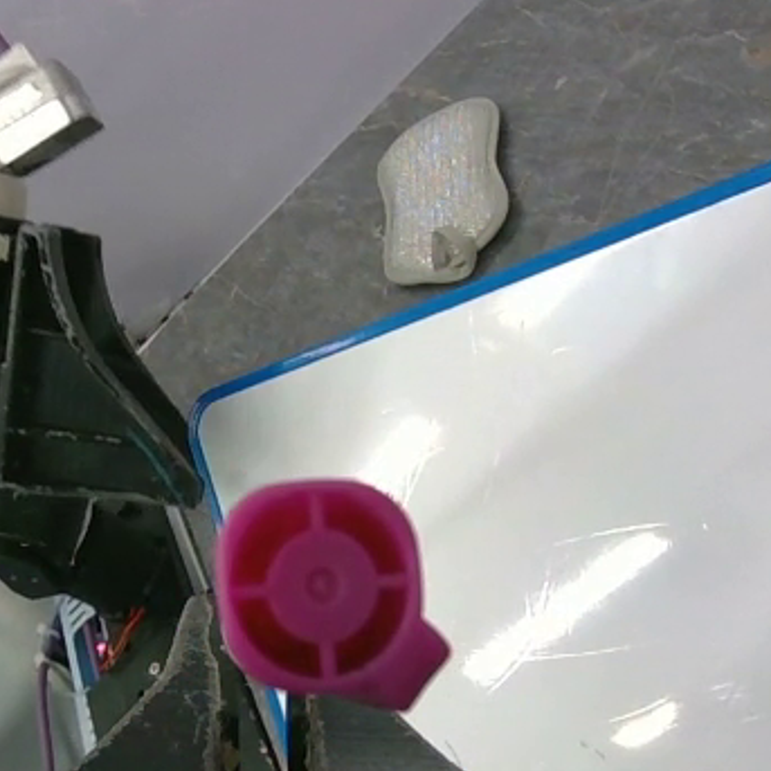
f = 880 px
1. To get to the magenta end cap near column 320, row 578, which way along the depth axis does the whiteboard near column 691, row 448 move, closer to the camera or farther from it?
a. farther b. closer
b. closer
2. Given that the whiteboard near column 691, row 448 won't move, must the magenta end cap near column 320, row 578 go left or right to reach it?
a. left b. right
b. right
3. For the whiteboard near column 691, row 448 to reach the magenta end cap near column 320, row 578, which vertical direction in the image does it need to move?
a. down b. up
a. down
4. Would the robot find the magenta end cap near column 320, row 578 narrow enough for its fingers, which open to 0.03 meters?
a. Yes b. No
a. Yes
